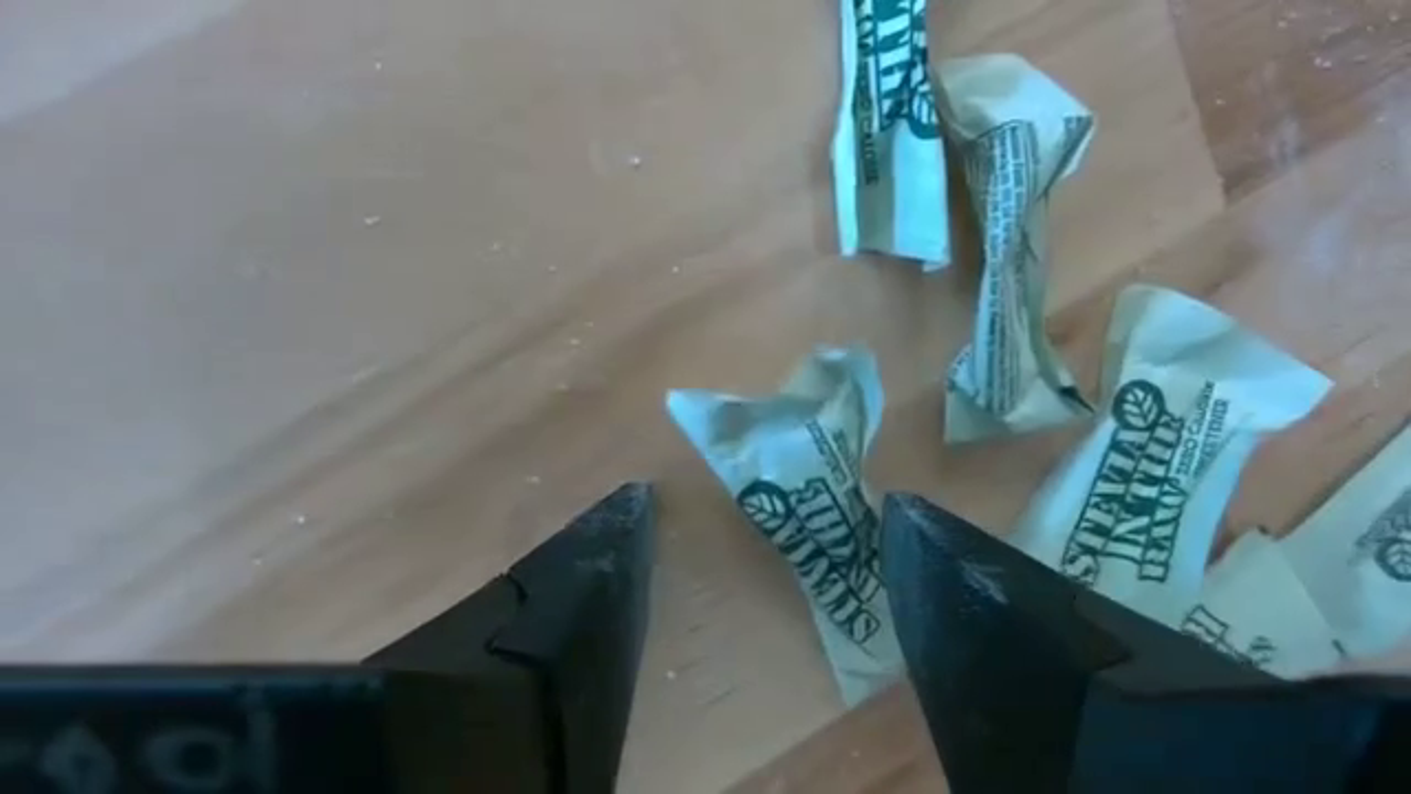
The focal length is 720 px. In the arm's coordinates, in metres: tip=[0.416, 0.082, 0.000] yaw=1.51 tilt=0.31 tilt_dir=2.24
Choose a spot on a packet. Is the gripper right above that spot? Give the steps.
Packet: pixel (781, 444)
Where the gripper would land: (775, 528)
Gap right in the image ≈ -0.003 m
Gap up in the image ≈ 0.016 m
Image right, in the arm's axes = (cos(yaw), sin(yaw)) = (cos(1.51), sin(1.51)) = (0.061, 0.998)
Image up, in the arm's axes = (-sin(yaw), cos(yaw)) = (-0.998, 0.061)
Move = gap right · image right + gap up · image up = -0.003 · (0.061, 0.998) + 0.016 · (-0.998, 0.061) = (-0.016, -0.002) m
Target = tip + move = (0.416, 0.082) + (-0.016, -0.002) = (0.400, 0.080) m
Length of the move = √((-0.016)² + (-0.002)²) = 0.016 m
Lined up (within 0.02 m)? 0.016 < 0.02, so yes
